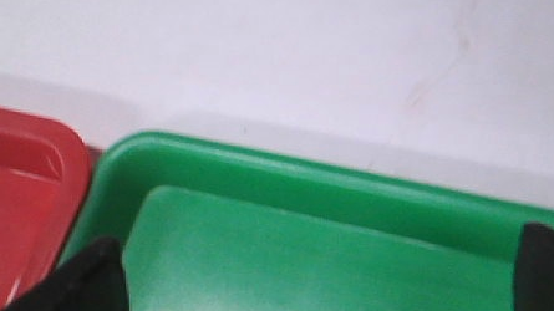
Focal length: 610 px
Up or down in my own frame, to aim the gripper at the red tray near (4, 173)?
down

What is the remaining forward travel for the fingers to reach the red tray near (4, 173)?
approximately 20.3 centimetres

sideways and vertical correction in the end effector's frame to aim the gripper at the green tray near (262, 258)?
2.9 centimetres left, 10.4 centimetres down

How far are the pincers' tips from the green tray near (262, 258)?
approximately 19.3 centimetres

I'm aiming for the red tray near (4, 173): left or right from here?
left

